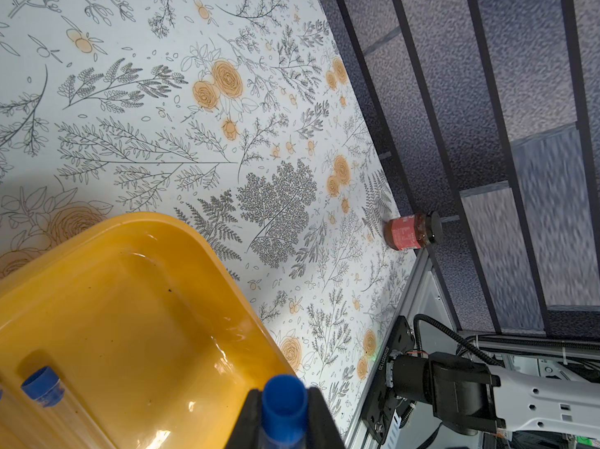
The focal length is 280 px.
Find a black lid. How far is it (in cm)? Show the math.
Position in the image: (433, 217)
Edges: (431, 212), (435, 243)
Size in pixels = √((435 − 431)² + (243 − 212)²) = 31 px
Real size ≈ 4.9 cm
Depth = focal length × real size / size in pixels = 280 × 4.9 / 31 = 44.3 cm
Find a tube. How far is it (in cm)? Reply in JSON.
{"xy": [285, 397], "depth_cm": 8.8}
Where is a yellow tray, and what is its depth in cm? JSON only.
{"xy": [129, 310], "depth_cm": 21.4}
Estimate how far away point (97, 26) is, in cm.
22.5
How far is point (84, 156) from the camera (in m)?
0.21
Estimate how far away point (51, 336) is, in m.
0.18
